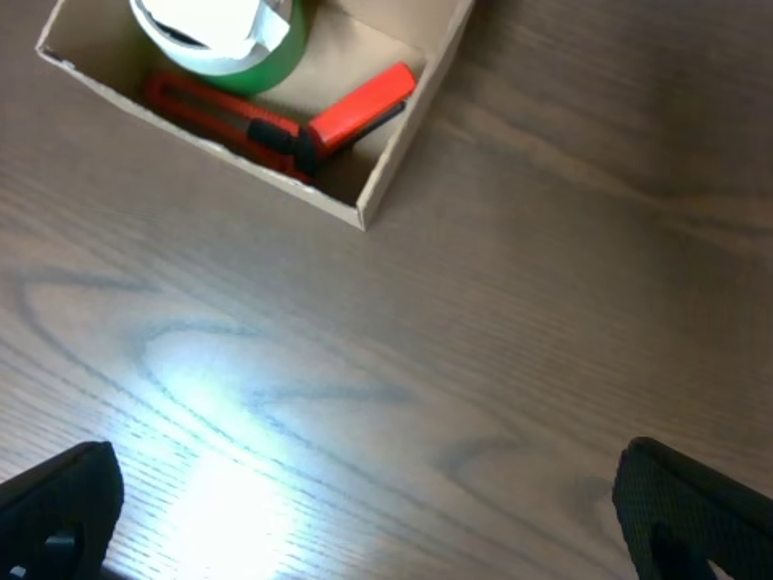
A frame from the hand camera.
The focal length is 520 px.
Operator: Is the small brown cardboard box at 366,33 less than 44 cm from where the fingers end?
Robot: Yes.
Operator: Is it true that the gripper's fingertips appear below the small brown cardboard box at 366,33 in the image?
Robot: Yes.
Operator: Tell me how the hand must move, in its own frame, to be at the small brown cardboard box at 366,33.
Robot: 0.1 cm left, 8.2 cm up and 33.2 cm forward.
